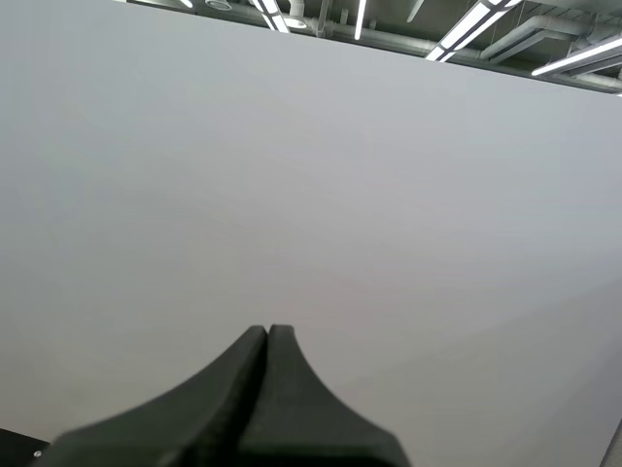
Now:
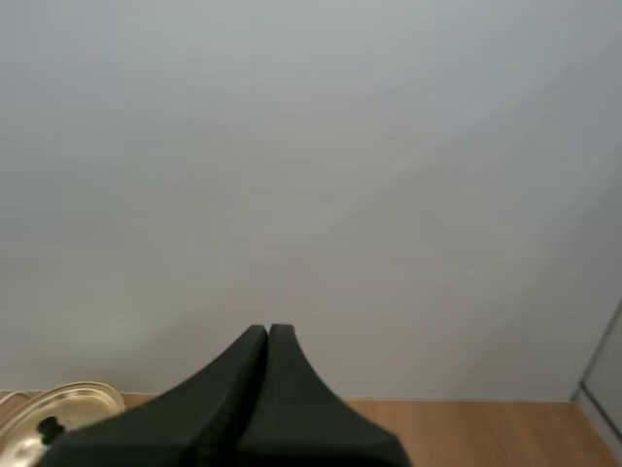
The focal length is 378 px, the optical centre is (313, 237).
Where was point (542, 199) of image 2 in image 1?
[521, 411]
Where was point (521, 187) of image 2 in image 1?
[502, 397]
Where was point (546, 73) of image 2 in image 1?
[523, 313]
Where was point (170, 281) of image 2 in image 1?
hidden
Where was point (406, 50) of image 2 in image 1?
[414, 277]
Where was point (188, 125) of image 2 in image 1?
[238, 297]
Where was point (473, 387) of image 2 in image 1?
out of view
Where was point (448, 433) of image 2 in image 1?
out of view
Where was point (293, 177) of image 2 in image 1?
[311, 352]
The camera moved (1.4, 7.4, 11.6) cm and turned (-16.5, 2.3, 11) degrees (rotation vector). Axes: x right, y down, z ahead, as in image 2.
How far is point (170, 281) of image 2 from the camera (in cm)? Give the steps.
In image 1: hidden, so can't triangulate
Depth ≈ 50.3 cm
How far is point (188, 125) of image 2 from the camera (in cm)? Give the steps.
In image 1: (238, 297)
Lens distortion: small
With the camera's turn undone = (238, 297) rotated by (16.5, -2.3, -11) degrees = (225, 203)
Disparity in y = 203 - 125 = 78 px
Pixels from centre = 203 - 237 = -34 px
Depth = (focal length * move down - pixels from centre * move ahead) / disparity = (378 * 7.4 - (-34) * 11.6) / 78 = (2797.2 - (-394.4)) / 78 = 3191.6 / 78 = 40.9 cm
